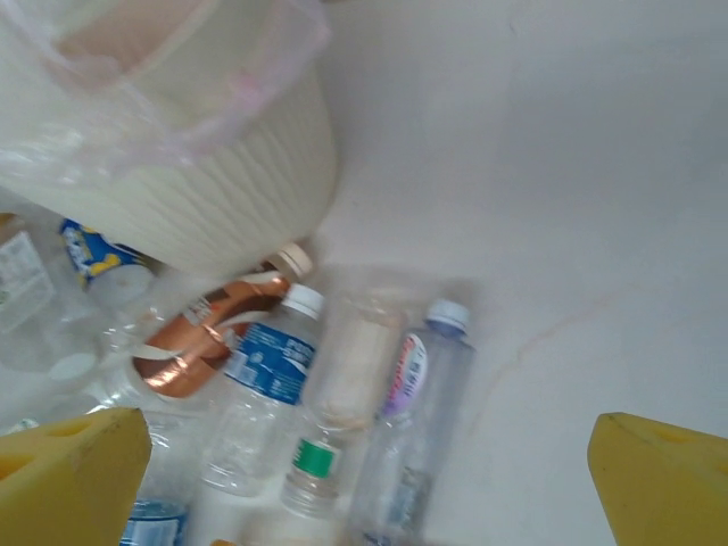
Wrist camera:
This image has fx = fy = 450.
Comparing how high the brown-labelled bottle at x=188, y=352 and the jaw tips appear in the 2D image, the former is higher.
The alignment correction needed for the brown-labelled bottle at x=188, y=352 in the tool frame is 5.5 in to the left and 5.5 in down.
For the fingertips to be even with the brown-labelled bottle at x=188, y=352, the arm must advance 8.4 in.
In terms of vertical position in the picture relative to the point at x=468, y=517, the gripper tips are further up.
